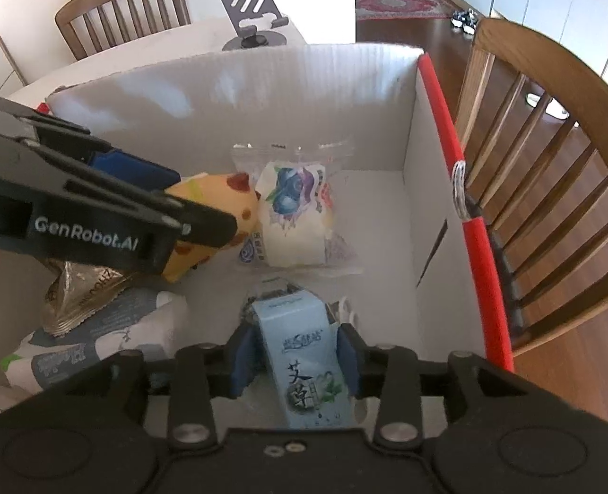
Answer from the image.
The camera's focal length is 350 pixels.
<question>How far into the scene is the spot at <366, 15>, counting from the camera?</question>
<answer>Looks like 1779 mm.</answer>
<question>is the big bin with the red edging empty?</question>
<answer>No, it has several items in it.</answer>
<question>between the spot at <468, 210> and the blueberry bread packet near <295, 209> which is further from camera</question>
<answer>The blueberry bread packet near <295, 209> is further away.</answer>
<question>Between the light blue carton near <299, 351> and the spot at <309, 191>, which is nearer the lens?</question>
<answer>That would be the light blue carton near <299, 351>.</answer>
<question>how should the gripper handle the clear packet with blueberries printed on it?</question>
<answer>Pinch it lightly so the soft contents don't get crushed.</answer>
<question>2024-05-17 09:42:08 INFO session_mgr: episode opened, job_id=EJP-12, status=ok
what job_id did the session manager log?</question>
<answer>The logged job_id is EJP-12.</answer>
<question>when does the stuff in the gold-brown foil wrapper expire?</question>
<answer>Can't tell from the photo.</answer>
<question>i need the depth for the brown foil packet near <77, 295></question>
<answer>It's 168 mm away.</answer>
